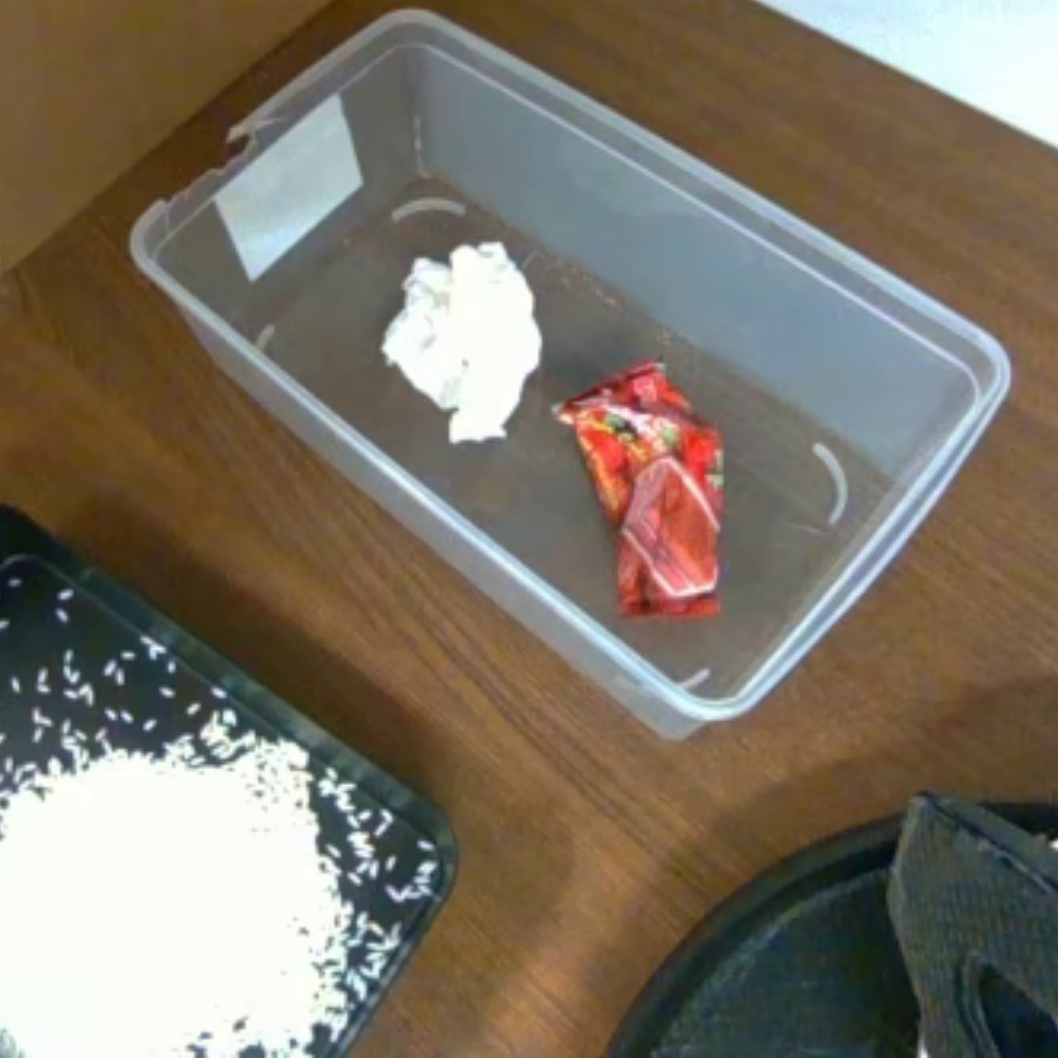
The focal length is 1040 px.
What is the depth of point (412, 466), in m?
0.485
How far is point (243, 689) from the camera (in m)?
0.435
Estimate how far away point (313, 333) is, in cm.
52.6
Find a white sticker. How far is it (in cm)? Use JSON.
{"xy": [304, 176], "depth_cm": 50.7}
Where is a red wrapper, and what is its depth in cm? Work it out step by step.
Location: (648, 441)
Edge pixels: (622, 374), (700, 617)
Size in the image = sqrt((700 - 622)^2 + (617 - 374)^2) = 255 px
Actual size: about 11.2 cm
Distance from the camera = focal length * actual size / size in the image = 1040 * 11.2 / 255 = 45.7 cm
